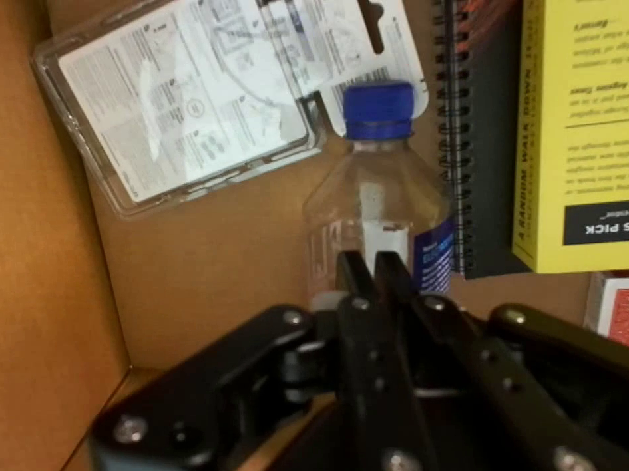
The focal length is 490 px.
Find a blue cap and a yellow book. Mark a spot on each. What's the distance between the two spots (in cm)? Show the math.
Blue cap: pixel (377, 102), depth: about 20.4 cm
Yellow book: pixel (610, 171), depth: about 20.9 cm
Difference across the image: about 10.5 cm
Depth difference = 20.9 - 20.4 = 0.5 cm
Distance = sqrt(difference across the image^2 + depth difference^2) = sqrt(10.5^2 + 0.5^2) = 10.5 cm
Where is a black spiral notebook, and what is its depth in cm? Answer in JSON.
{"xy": [477, 22], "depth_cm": 22.1}
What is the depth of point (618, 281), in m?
0.253
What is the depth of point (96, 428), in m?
0.085
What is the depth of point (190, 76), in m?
0.234
